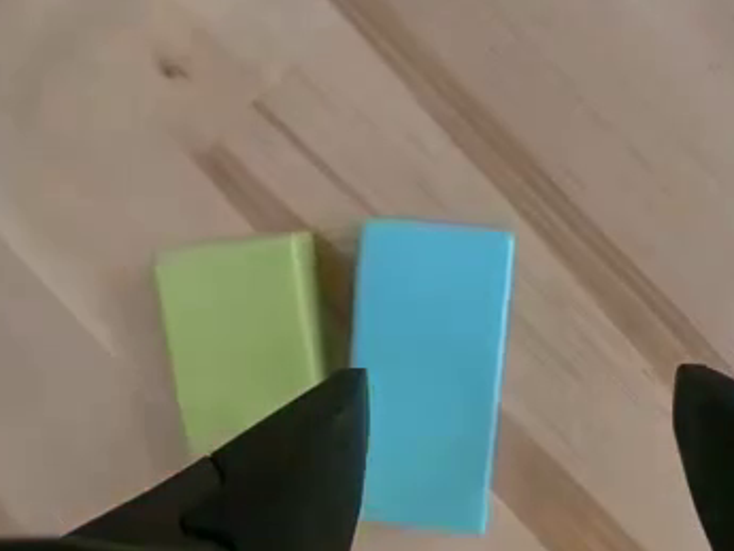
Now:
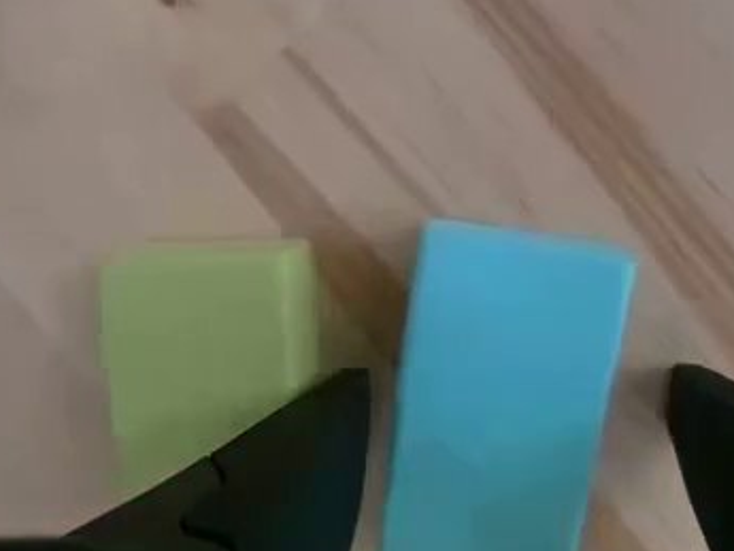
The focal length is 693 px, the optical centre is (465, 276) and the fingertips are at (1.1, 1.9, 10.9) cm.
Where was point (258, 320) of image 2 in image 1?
[278, 296]
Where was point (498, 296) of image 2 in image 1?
[419, 269]
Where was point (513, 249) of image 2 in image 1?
[426, 234]
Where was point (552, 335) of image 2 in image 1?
[459, 295]
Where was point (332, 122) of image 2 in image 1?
[292, 152]
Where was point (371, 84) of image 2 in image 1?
[319, 122]
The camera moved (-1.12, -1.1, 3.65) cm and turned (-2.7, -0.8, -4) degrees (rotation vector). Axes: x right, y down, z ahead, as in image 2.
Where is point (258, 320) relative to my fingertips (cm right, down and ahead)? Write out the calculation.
In image 1: (278, 296)
Lens distortion: small
With the camera's turn undone = (278, 296) rotated by (2.7, 0.8, 4) degrees = (289, 251)
Parallax in y = 251 − 320 = -69 px
Pixels from centre = 251 − 276 = -25 px
Depth = (focal length × move down − pixels from centre × move ahead) / parallax = (693 × (-1.1) − (-25) × 3.65) / (-69) = (-762.3 − (-91.25)) / (-69) = -671.05 / (-69) = 9.7 cm
Right of the camera = (x − centre x) × depth / focal length = (258 − 465) × 9.7 / 693 = -2.9 cm
Down from the camera = (y − centre y) × depth / focal length = (320 − 276) × 9.7 / 693 = 0.6 cm
Offset = (right, down, depth) − fingertips = (-2.9, 0.6, 9.7) − (1.1, 1.9, 10.9) = (-4.0, -1.3, -1.2) cm
If I closed now, would that point be between the fingertips? maybe
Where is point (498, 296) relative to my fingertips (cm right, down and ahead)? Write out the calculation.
In image 1: (419, 269)
Lens distortion: small
With the camera's turn undone = (419, 269) rotated by (2.7, 0.8, 4) degrees = (430, 233)
Parallax in x = 430 − 498 = -68 px
Pixels from centre = 430 − 465 = -35 px
Depth = (focal length × move right − pixels from centre × move ahead) / parallax = (693 × (-1.12) − (-35) × 3.65) / (-68) = (-776.16 − (-127.75)) / (-68) = -648.41 / (-68) = 9.5 cm
Right of the camera = (x − centre x) × depth / focal length = (498 − 465) × 9.5 / 693 = 0.5 cm
Down from the camera = (y − centre y) × depth / focal length = (296 − 276) × 9.5 / 693 = 0.3 cm
Offset = (right, down, depth) − fingertips = (0.5, 0.3, 9.5) − (1.1, 1.9, 10.9) = (-0.6, -1.6, -1.4) cm
If I closed now, would that point be between the fingertips? no
